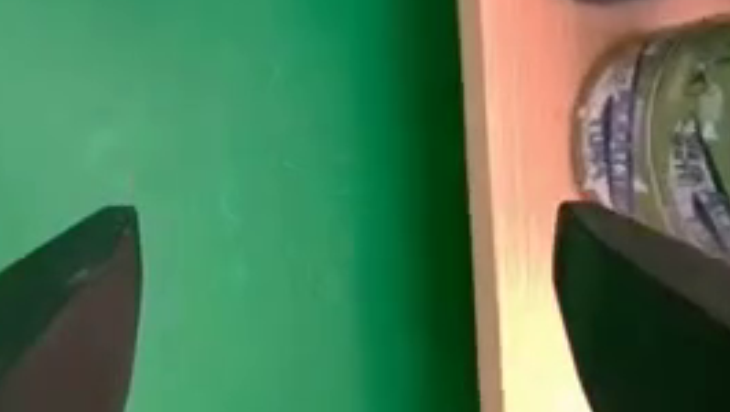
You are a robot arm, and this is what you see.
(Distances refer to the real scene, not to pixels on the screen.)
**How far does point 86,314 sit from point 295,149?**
8.7 inches

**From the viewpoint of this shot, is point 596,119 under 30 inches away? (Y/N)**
Y

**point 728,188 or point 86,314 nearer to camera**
point 86,314

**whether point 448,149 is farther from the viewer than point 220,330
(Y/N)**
Y

